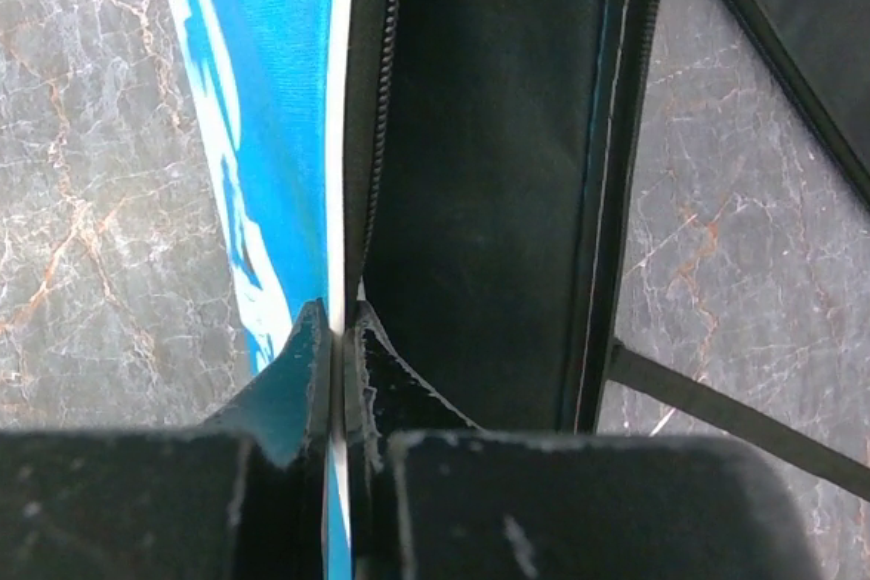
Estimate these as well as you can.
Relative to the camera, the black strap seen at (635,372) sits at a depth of 33 centimeters.
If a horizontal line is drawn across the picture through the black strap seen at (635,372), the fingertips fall above it.
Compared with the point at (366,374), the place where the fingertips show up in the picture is higher.
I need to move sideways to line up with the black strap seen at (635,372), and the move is 15 centimeters to the right.
